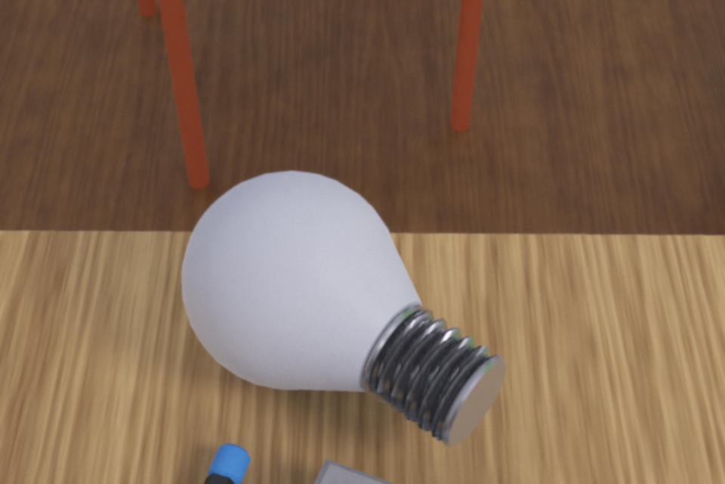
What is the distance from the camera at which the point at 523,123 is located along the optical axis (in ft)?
5.384

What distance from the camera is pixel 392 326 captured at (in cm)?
27.2

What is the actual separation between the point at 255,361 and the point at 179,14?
43.78 inches

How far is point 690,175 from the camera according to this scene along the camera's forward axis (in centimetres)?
157.7

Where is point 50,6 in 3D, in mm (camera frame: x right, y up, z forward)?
(-491, 371, 1805)

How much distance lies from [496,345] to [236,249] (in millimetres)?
85

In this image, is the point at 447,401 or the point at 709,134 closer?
the point at 447,401

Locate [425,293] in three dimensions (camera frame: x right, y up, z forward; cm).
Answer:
(1.8, -1.5, 32.9)

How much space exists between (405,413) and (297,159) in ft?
4.380

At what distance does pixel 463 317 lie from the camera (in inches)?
12.72

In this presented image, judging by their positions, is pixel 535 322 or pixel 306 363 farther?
pixel 535 322

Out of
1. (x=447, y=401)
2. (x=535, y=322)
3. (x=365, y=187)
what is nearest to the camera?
(x=447, y=401)

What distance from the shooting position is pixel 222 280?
0.272 metres

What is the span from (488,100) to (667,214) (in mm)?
313

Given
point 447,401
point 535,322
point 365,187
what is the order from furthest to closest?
point 365,187 > point 535,322 > point 447,401

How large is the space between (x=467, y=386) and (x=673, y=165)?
1.395m

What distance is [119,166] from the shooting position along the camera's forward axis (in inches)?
62.36

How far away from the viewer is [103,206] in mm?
1537

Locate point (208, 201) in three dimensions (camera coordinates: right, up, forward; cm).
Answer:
(-20.8, 5.4, 154.3)

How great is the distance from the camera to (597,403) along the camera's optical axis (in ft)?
1.001

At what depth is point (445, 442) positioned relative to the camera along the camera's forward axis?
0.879 feet

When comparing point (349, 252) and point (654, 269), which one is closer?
point (349, 252)

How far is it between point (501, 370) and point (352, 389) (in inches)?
1.45
